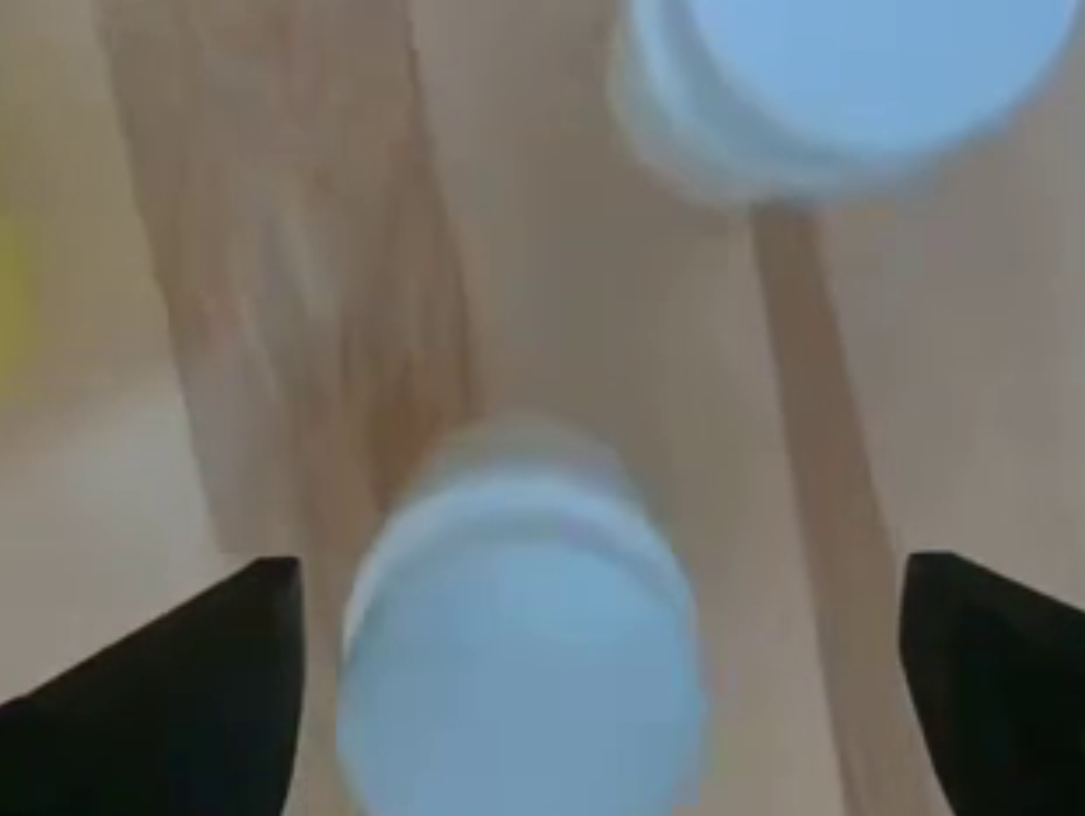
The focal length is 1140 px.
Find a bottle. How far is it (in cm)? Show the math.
Location: (523, 698)
Opposite edges: (348, 642), (697, 672)
Size in the image = sqrt((697 - 348)^2 + (672 - 642)^2) = 350 px
Real size: about 3.5 cm
Depth = focal length * real size / size in the image = 1140 * 3.5 / 350 = 11.4 cm
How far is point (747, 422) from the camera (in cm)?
18.0
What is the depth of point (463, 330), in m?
0.178
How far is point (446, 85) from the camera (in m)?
0.173
